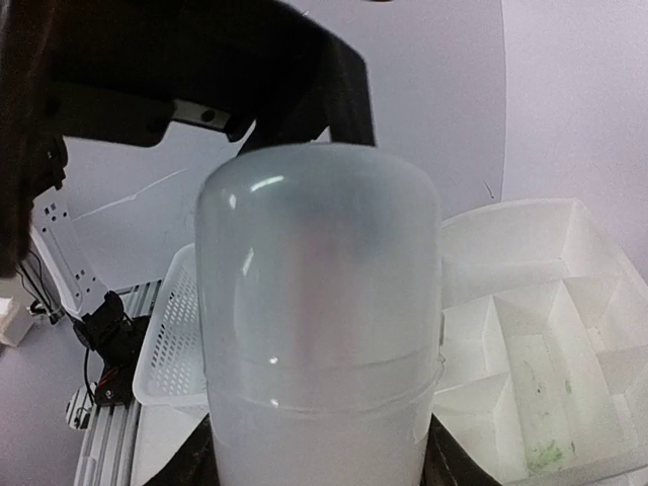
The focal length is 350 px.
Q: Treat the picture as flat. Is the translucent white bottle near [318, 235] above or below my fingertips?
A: Above
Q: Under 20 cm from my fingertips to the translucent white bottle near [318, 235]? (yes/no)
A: Yes
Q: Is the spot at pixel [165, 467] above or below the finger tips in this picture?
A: Below
